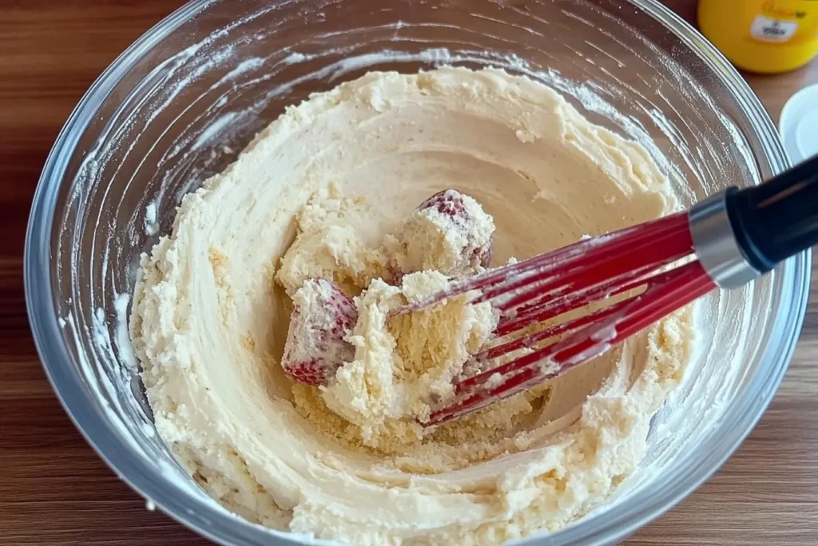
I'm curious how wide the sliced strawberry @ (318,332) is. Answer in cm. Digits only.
1.9

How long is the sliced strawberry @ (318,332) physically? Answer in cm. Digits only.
3.0

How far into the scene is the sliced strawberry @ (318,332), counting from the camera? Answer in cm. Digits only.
31.1

